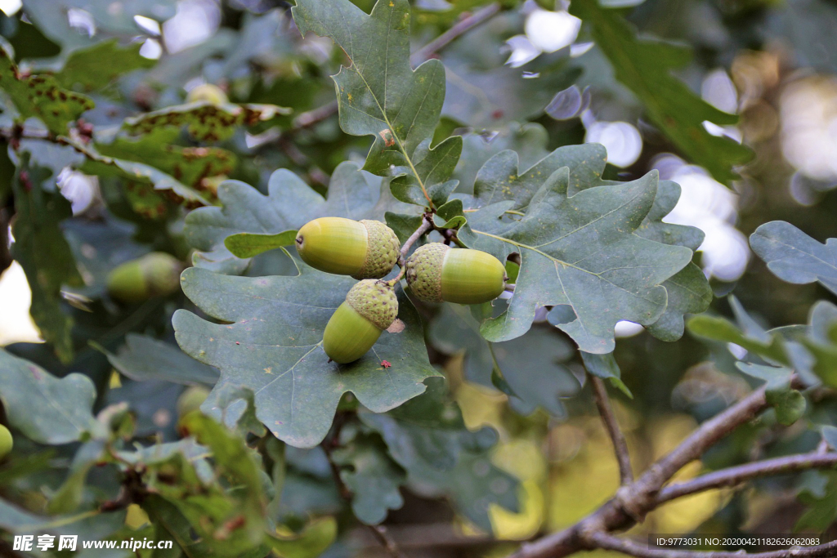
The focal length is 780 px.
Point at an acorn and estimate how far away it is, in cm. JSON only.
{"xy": [348, 247], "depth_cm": 19.6}
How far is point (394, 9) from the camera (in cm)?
21.3
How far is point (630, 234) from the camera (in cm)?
20.4
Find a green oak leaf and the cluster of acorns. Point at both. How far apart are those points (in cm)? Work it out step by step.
Green oak leaf: at (293, 350), depth ≈ 20.5 cm
Cluster of acorns: at (378, 293), depth ≈ 19.4 cm
Gap in the image plane ≈ 2.7 cm
Depth gap = 20.5 - 19.4 = 1.1 cm
Total distance = √(gap in the image plane² + depth gap²) = √(2.7² + 1.1²) = 2.9 cm
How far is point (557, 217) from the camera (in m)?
0.210
